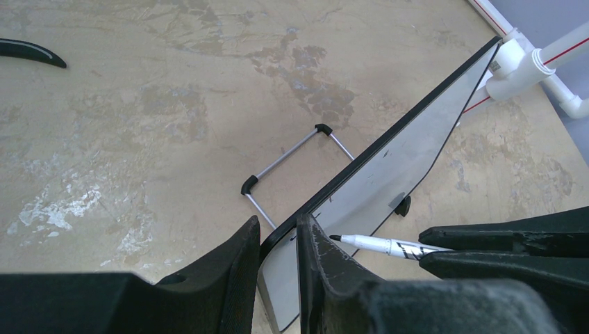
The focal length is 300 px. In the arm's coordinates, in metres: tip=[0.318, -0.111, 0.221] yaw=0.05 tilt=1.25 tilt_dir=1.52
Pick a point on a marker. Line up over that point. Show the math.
Marker: pixel (399, 248)
Spot straight below the gripper: (282, 219)
Error right in the picture ≈ 0.071 m
Error up in the picture ≈ -0.012 m
Picture right, in the arm's axes = (cos(yaw), sin(yaw)) = (cos(0.05), sin(0.05)) = (0.999, 0.050)
Picture up, in the arm's axes = (-sin(yaw), cos(yaw)) = (-0.050, 0.999)
Move = error right * picture right + error up * picture up = 0.071 * (0.999, 0.050) + (-0.012) * (-0.050, 0.999) = (0.072, -0.008) m
Target = tip + move = (0.318, -0.111) + (0.072, -0.008) = (0.390, -0.119) m
Length of the move = sqrt(0.072^2 + (-0.008)^2) = 0.072 m
Lined up before moving (within 0.02 m)? 0.072 >= 0.02, so no
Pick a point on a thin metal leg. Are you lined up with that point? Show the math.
Thin metal leg: pixel (332, 136)
Spot straight below the gripper: (282, 219)
Error right in the picture ≈ 0.121 m
Error up in the picture ≈ 0.170 m
Picture right, in the arm's axes = (cos(yaw), sin(yaw)) = (cos(0.05), sin(0.05)) = (0.999, 0.050)
Picture up, in the arm's axes = (-sin(yaw), cos(yaw)) = (-0.050, 0.999)
Move = error right * picture right + error up * picture up = 0.121 * (0.999, 0.050) + 0.170 * (-0.050, 0.999) = (0.112, 0.176) m
Target = tip + move = (0.318, -0.111) + (0.112, 0.176) = (0.430, 0.065) m
Length of the move = sqrt(0.112^2 + 0.176^2) = 0.209 m
Lined up (within 0.02 m)? 0.209 >= 0.02, so no
